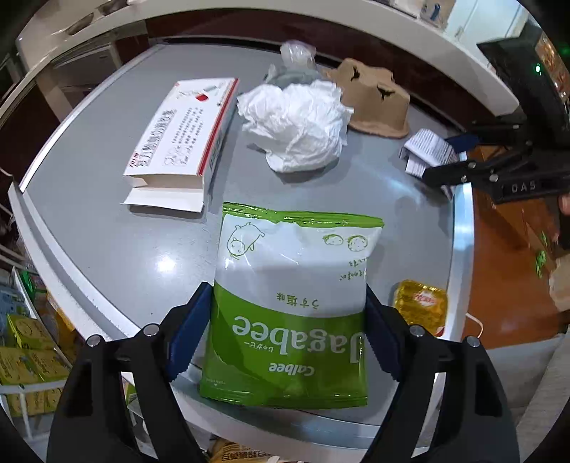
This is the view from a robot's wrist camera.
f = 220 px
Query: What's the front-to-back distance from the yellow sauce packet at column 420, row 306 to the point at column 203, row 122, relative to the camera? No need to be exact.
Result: About 29 mm
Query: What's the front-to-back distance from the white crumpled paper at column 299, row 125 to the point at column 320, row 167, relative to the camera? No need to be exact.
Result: About 28 mm
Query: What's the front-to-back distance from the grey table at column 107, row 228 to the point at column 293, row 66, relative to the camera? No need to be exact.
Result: About 39 mm
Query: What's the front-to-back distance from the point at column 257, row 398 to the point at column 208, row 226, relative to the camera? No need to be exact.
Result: About 42 mm
